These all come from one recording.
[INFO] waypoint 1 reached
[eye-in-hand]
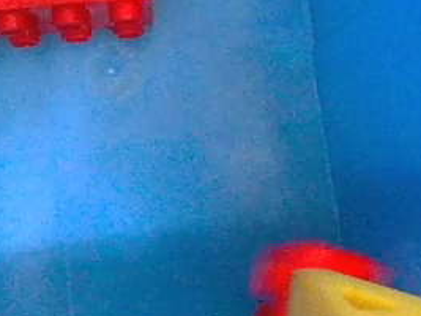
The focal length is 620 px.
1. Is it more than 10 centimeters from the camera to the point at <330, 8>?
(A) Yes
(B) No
A
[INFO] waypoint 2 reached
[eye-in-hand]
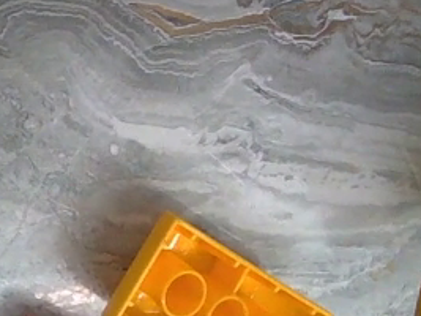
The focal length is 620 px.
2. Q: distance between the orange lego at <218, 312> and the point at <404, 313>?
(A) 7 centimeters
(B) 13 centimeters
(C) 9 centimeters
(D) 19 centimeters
C
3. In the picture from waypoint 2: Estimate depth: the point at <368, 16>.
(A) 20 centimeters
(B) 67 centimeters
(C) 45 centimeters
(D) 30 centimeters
A
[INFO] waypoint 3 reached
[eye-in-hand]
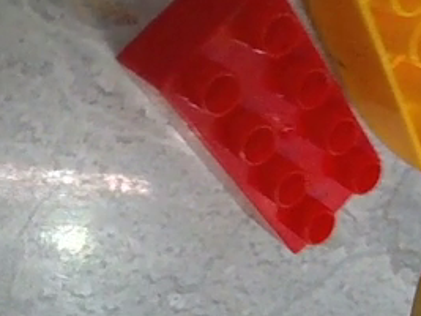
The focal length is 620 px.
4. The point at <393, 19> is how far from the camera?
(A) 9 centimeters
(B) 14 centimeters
B
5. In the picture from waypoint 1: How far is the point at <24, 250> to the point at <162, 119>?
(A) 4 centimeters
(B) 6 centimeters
B
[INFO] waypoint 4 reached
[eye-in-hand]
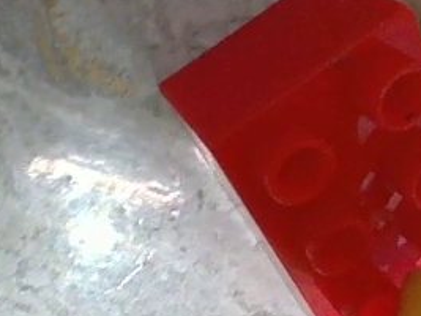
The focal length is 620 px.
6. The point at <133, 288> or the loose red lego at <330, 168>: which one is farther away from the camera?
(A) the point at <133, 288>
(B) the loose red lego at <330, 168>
A
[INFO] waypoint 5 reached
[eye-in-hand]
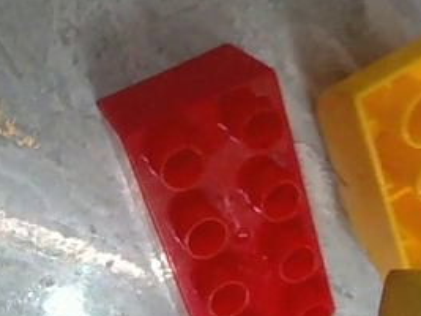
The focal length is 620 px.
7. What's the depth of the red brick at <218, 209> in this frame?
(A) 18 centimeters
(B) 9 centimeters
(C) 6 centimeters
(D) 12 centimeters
D
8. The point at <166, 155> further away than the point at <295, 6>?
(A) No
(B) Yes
A
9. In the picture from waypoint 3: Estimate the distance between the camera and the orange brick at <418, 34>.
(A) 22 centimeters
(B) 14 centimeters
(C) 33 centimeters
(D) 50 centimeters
B
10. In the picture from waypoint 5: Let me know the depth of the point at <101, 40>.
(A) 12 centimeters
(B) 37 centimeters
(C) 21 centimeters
A
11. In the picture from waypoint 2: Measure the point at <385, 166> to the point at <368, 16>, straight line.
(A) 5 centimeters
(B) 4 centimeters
A
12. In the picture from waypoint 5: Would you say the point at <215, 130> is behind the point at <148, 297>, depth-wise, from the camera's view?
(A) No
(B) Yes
A
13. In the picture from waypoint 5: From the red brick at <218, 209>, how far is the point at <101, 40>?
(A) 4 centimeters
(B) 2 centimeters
A
